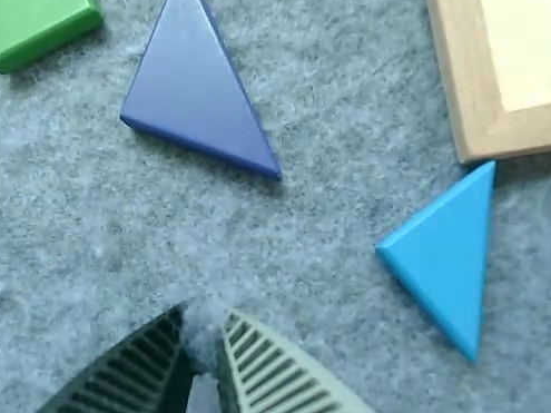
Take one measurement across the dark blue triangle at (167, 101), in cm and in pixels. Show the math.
True size ≈ 3.2 cm
Edges: (124, 121), (233, 71)
Size in pixels = √((233 - 124)² + (121 - 71)²) = 120 px
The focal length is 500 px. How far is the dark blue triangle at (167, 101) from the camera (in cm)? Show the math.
Depth = focal length × true size / size in pixels = 500 × 3.2 / 120 = 13.3 cm
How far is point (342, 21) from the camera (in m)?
0.135
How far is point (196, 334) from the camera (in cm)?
12.4
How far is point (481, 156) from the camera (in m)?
0.119
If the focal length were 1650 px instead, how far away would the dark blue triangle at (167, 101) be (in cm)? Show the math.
Depth = focal length × true size / size in pixels = 1650 × 3.2 / 120 = 44.0 cm
